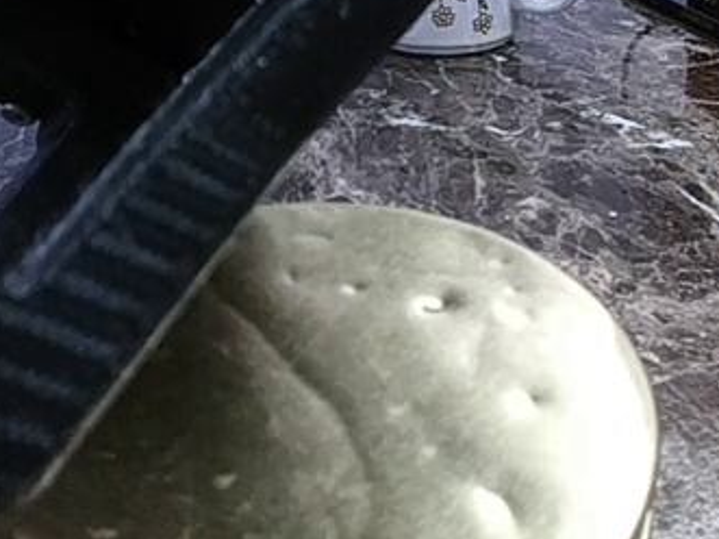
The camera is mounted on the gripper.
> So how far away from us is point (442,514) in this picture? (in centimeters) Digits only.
7.0
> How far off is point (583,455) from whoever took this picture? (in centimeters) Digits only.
7.3
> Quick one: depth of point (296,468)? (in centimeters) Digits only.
7.4
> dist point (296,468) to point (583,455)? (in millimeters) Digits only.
29
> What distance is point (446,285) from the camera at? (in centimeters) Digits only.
9.5
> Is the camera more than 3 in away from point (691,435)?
Yes.
